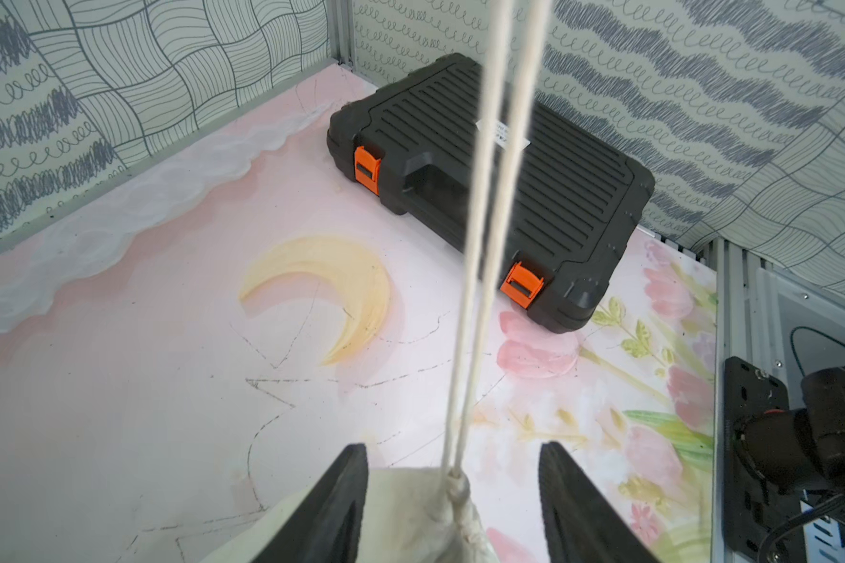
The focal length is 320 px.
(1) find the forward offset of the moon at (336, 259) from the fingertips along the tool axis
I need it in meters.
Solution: Approximately 0.280 m.
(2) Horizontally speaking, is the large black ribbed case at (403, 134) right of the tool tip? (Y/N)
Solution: N.
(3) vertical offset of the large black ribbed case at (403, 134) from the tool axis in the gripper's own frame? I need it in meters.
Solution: 0.058 m up.
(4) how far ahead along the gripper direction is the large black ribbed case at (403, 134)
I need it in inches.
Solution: Approximately 14.0 in.
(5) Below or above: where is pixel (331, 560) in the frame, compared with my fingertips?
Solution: Below.
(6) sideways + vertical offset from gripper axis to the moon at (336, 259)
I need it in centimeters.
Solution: 13.5 cm left / 6.2 cm down.
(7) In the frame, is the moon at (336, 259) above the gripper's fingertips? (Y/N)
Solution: Y.
